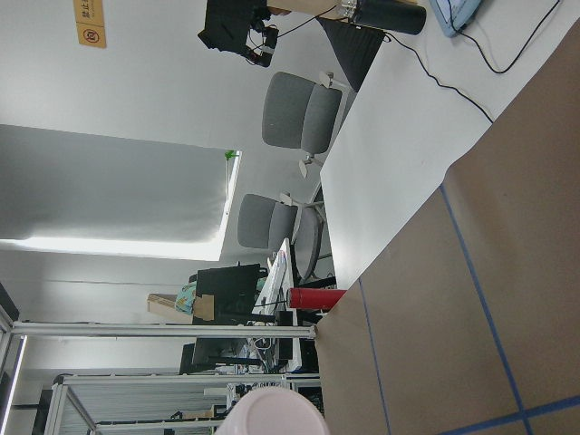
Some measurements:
camera-to-surface at (360, 374) distance = 1.1 meters.
the surface at (9, 30) distance to camera = 2.4 meters.
depth at the surface at (265, 213) = 3.2 meters.
the surface at (118, 61) distance to camera = 2.7 meters.
the surface at (91, 27) vs the surface at (551, 209) farther = The surface at (91, 27).
